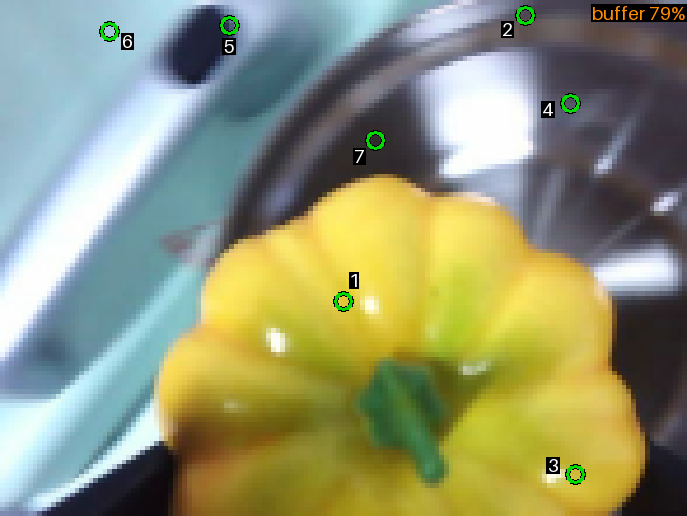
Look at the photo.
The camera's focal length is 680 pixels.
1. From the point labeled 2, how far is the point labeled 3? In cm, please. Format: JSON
{"answer_cm": 11.6}
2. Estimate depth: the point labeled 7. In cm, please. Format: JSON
{"answer_cm": 18.3}
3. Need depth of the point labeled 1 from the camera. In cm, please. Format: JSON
{"answer_cm": 9.7}
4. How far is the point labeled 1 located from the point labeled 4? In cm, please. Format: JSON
{"answer_cm": 11.2}
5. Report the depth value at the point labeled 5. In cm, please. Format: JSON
{"answer_cm": 18.4}
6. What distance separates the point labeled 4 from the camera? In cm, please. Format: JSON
{"answer_cm": 17.9}
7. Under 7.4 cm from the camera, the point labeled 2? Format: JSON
{"answer": false}
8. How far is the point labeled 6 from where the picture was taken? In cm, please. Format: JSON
{"answer_cm": 23.3}
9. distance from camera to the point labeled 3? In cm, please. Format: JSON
{"answer_cm": 8.6}
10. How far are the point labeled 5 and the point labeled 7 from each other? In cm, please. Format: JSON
{"answer_cm": 4.8}
